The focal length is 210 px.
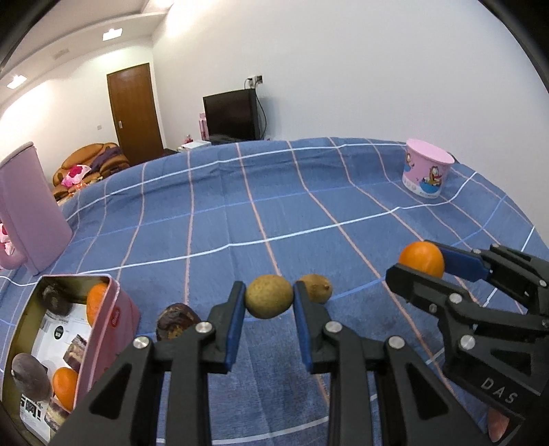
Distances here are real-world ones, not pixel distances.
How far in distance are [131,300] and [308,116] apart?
4.562 feet

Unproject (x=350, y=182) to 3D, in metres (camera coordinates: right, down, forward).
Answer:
(0.144, -0.093, 0.343)

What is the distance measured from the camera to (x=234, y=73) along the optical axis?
1.448m

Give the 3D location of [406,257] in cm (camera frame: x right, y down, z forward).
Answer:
(8.7, 1.4, 11.1)

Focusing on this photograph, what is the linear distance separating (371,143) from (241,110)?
4.545 ft

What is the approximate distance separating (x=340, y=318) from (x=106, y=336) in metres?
0.182

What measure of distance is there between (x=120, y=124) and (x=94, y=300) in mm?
4296

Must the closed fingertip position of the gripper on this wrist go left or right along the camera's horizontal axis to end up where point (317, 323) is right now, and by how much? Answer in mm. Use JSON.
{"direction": "right", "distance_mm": 21}

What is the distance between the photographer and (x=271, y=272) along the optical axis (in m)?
0.196

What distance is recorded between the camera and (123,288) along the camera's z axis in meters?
0.182

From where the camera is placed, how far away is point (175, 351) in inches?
2.46

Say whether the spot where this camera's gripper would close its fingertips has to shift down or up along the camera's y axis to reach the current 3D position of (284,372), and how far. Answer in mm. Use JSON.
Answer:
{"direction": "down", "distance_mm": 60}

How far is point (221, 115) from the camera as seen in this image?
1.625m

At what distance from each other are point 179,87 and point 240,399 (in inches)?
131.68

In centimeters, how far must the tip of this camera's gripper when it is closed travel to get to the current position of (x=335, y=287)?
7.7

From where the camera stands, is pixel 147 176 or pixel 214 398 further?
pixel 147 176

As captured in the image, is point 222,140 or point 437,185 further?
point 222,140

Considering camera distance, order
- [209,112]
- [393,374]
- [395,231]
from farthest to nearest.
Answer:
[209,112] → [395,231] → [393,374]

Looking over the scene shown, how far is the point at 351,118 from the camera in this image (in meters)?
0.982

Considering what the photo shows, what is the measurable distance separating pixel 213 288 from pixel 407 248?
162mm

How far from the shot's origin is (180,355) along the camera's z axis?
0.061 metres

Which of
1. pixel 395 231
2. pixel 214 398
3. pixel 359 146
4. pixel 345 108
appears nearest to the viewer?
pixel 214 398

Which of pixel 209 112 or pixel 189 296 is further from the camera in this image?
pixel 209 112

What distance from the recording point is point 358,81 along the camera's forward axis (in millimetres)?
815

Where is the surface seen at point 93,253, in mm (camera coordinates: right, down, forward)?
(-261, 27, 231)

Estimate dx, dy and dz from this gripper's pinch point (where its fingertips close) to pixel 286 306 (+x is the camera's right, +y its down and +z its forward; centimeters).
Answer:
(1.0, 0.4, -2.3)

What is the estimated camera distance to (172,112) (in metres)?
2.832
